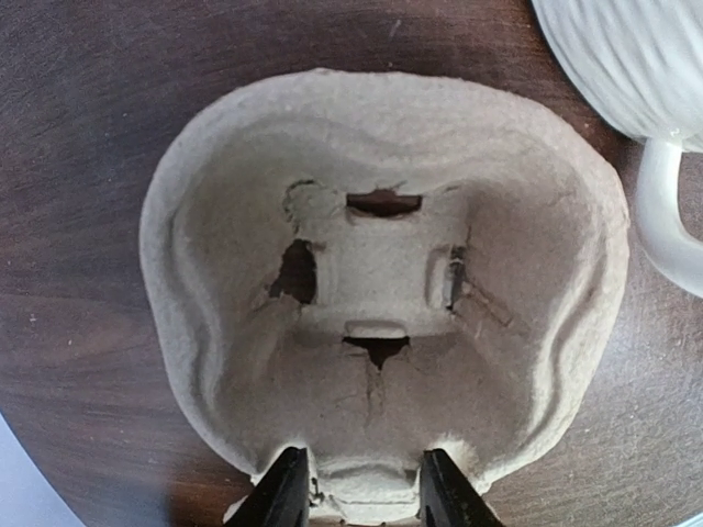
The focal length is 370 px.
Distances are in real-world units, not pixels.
(1) Calculate the distance from the point at (60, 182) to the point at (248, 271).
Solution: 9.5 centimetres
(2) Camera-to-point at (192, 459) range?
Solution: 15.2 centimetres
(3) From the camera, how far is the point at (426, 435)?
Solution: 9.5 centimetres
(4) From the camera's point of view, is the point at (248, 271) or the point at (446, 288) farther away?
Solution: the point at (446, 288)
(5) does the point at (60, 182) sit closer to the lens than the point at (555, 267) does
Reply YES or NO.
Solution: NO
(6) Distance of the point at (414, 251) from the lens?
Solution: 11.2 centimetres
